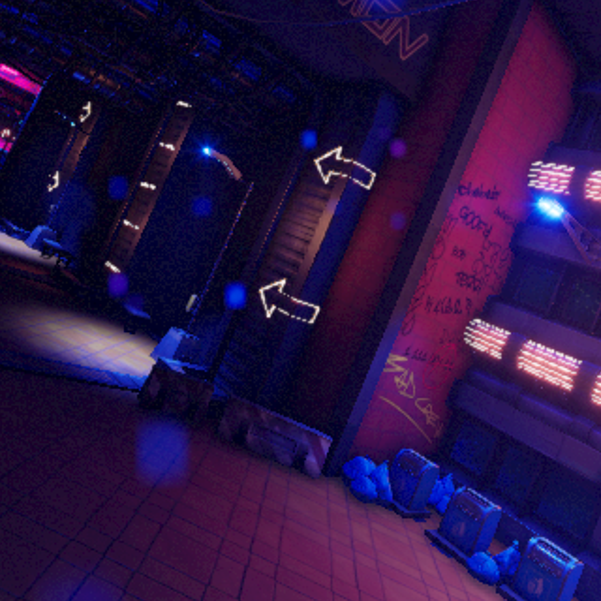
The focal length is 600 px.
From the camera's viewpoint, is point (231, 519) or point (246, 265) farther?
point (246, 265)

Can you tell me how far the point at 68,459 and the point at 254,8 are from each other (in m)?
10.2

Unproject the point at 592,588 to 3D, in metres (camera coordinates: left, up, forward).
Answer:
(-6.11, -5.87, 14.09)

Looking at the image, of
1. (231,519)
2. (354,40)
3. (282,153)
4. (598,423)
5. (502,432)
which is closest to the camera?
(231,519)

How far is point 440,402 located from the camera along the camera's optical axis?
56.1ft

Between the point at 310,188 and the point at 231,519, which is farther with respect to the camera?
the point at 310,188

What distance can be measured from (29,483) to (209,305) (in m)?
10.8

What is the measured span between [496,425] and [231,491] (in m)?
7.91

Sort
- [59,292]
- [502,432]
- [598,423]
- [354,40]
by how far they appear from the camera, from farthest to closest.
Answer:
[59,292] > [502,432] > [598,423] > [354,40]

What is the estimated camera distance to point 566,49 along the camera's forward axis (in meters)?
15.8

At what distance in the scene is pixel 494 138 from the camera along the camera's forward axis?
15.0 meters

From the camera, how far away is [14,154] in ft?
120

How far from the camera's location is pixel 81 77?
22.7 m

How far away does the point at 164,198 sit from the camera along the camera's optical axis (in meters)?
21.6

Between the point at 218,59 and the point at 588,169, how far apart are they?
10162 millimetres

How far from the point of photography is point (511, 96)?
49.0ft

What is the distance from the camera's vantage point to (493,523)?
1356 cm

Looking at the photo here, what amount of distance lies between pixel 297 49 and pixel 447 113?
4203 mm

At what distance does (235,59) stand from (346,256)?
20.1ft

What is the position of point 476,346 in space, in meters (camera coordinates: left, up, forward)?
(-4.67, -1.06, 16.72)

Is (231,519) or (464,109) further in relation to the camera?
(464,109)

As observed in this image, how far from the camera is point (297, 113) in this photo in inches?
694

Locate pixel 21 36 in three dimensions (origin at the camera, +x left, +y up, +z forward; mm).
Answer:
(10383, 9847, 20621)
